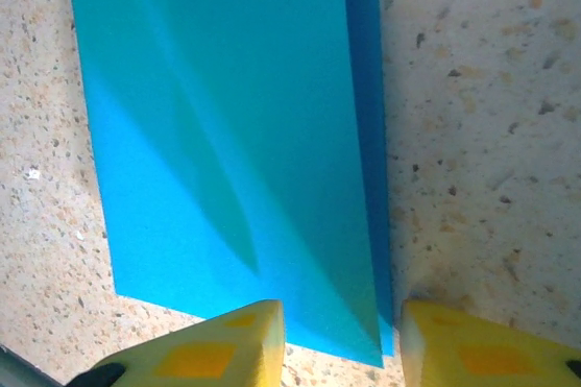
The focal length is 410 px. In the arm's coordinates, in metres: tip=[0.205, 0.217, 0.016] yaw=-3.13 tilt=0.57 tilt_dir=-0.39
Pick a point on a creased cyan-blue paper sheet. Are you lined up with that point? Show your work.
Creased cyan-blue paper sheet: at (223, 49)
Going straight down, the gripper lands at: (355, 306)
Gap right in the image ~ -0.034 m
Gap up in the image ~ 0.060 m
Image right, in the arm's axes = (cos(yaw), sin(yaw)) = (cos(-3.13), sin(-3.13)) = (-1.000, -0.012)
Image up, in the arm's axes = (-sin(yaw), cos(yaw)) = (0.012, -1.000)
Move = gap right * image right + gap up * image up = -0.034 * (-1.000, -0.012) + 0.060 * (0.012, -1.000) = (0.035, -0.060) m
New position = tip + move = (0.205, 0.217) + (0.035, -0.060) = (0.240, 0.157) m
Length of the move = sqrt(0.035**2 + (-0.060)**2) = 0.069 m
Lined up (within 0.02 m)? 0.069 >= 0.02, so no
